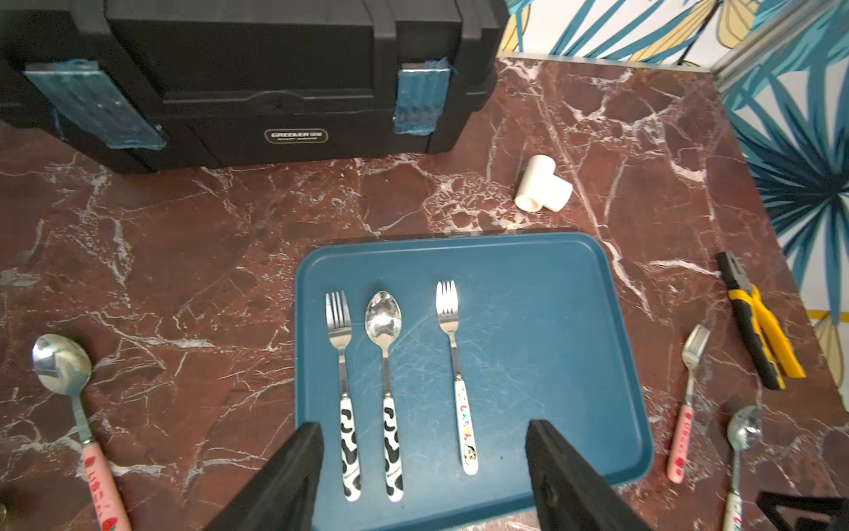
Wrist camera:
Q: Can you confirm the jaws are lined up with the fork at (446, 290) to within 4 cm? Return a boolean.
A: false
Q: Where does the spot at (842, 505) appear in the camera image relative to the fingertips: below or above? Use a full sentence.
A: The spot at (842, 505) appears below the fingertips in the camera image.
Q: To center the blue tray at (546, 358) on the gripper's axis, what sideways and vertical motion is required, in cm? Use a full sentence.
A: Move the gripper 14.2 cm to the right and 15.9 cm down.
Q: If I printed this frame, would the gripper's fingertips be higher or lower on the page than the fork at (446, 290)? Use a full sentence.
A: In the frame, the gripper's fingertips appear lower than the fork at (446, 290).
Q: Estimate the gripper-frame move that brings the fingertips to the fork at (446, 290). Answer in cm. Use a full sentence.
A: The gripper should go 2.5 cm to the right, 9.0 cm down and 22.9 cm forward.
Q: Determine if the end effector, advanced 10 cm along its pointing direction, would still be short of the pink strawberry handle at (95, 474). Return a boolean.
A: false
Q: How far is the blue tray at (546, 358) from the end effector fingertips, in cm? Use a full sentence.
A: The blue tray at (546, 358) sits 29.2 cm from the gripper's fingertips.
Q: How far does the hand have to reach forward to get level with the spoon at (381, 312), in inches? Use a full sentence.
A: The forward offset of the spoon at (381, 312) from the gripper's fingertips along the tool axis is 7.3 in.
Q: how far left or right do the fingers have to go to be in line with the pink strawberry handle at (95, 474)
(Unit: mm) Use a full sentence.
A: The lateral move that lines the hand up with the pink strawberry handle at (95, 474) is 273 mm to the left.
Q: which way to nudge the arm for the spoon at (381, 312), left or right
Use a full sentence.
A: To center on the spoon at (381, 312), the arm must translate left.
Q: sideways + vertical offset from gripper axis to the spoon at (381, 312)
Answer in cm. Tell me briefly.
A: You'd move 4.3 cm to the left and 8.9 cm down.
